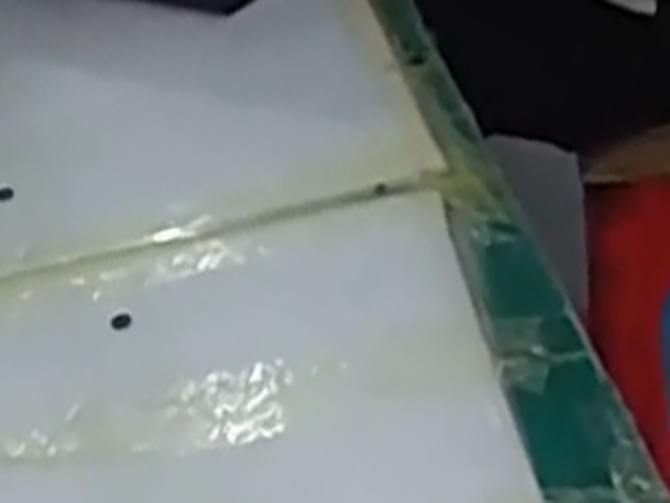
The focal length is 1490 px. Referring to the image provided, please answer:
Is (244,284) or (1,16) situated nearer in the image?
(244,284)

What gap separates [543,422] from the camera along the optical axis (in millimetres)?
629

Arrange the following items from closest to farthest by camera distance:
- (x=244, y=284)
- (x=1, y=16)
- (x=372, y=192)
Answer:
(x=244, y=284), (x=372, y=192), (x=1, y=16)

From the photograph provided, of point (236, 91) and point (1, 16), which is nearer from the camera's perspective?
point (236, 91)

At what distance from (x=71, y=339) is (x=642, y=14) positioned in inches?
25.15

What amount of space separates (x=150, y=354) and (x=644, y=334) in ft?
2.725

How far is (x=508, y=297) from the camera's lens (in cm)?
70.2

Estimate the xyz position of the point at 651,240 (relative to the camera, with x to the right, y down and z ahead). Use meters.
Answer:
(0.283, -0.010, 1.323)

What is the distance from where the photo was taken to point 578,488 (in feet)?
1.933

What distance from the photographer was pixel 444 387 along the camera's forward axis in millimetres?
662

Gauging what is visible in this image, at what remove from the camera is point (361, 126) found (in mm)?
830

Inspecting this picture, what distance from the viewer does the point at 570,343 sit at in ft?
2.195

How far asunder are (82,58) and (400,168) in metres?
0.258

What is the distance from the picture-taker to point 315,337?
0.703 metres

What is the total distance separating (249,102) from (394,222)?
14.7 centimetres

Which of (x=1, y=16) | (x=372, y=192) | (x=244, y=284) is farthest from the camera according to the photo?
(x=1, y=16)

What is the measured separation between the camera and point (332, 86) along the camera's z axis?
876 millimetres

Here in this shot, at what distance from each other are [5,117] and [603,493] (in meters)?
0.499

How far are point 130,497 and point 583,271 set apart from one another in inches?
32.88

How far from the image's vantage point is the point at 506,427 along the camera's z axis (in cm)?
62.8

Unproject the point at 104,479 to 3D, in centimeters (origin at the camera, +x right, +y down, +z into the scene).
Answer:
(-9.6, 9.5, 63.2)

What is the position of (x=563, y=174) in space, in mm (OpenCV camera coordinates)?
(199, -67, 1293)
